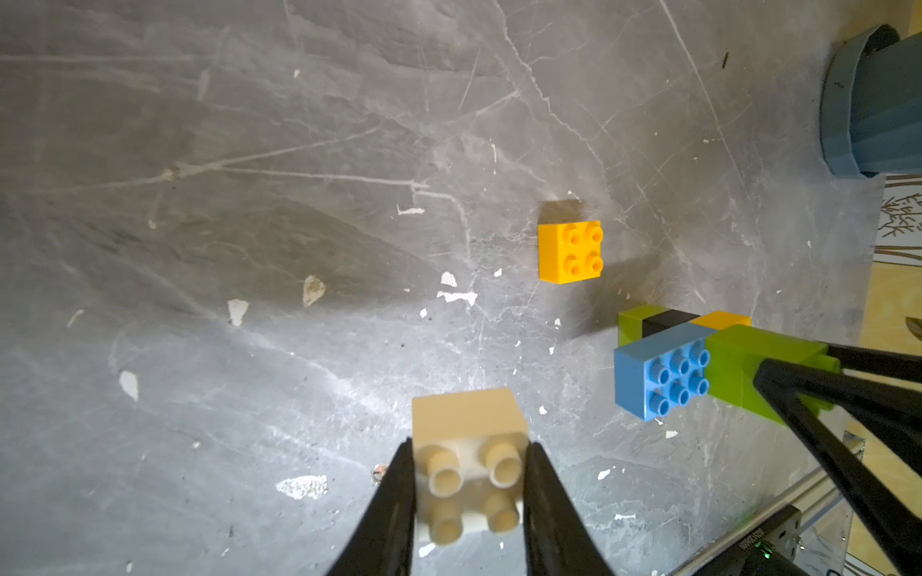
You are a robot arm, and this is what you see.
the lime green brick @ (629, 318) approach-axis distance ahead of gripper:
12.7 centimeters.
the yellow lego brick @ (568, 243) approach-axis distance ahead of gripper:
10.2 centimeters.
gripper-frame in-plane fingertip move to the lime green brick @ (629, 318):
11.6 centimeters right; 3.5 centimeters down.
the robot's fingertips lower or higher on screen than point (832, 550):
Higher.
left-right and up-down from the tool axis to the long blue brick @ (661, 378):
10.7 centimeters right; 3.4 centimeters down.
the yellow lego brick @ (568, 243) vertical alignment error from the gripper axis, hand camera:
2.7 centimeters up.
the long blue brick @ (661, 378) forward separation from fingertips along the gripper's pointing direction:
7.1 centimeters.
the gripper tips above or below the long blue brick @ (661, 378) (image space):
Below.
